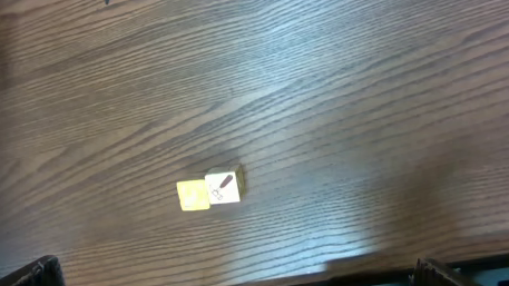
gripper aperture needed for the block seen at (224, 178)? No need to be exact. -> 3 centimetres.
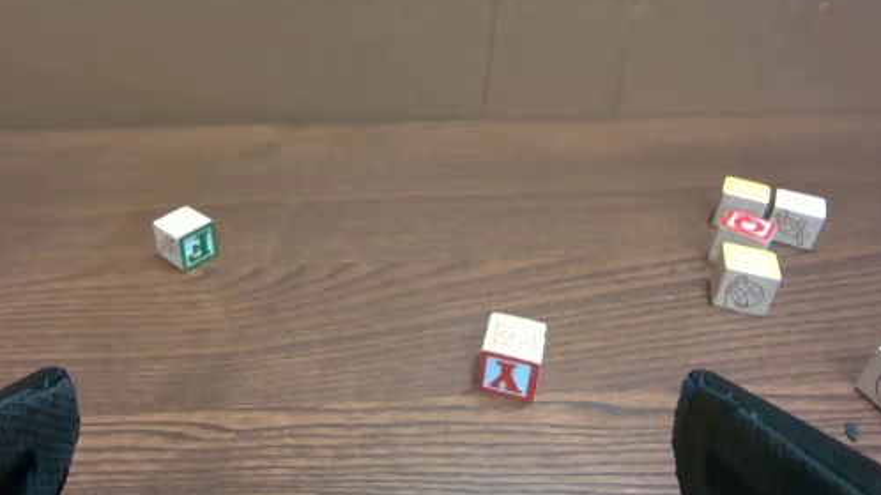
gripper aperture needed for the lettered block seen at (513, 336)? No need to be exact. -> 3 centimetres.
